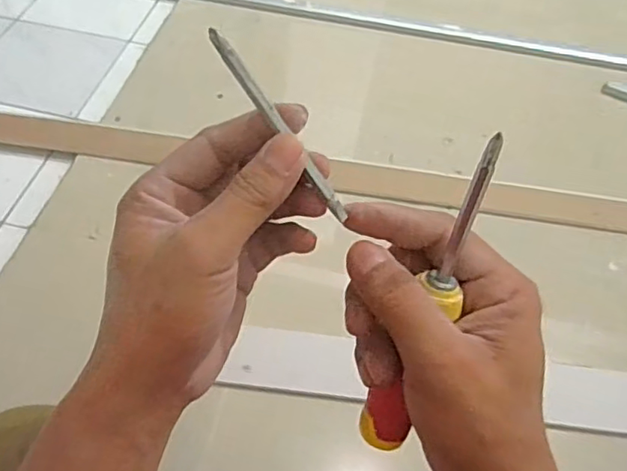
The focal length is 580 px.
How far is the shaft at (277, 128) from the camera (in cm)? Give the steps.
Edges: (208, 28), (345, 220)
Real size: about 10.6 cm
Apparent size = sqrt((345 - 208)^2 + (220 - 28)^2) = 236 px
Distance = focal length * real size / apparent size = 580 * 10.6 / 236 = 26.1 cm
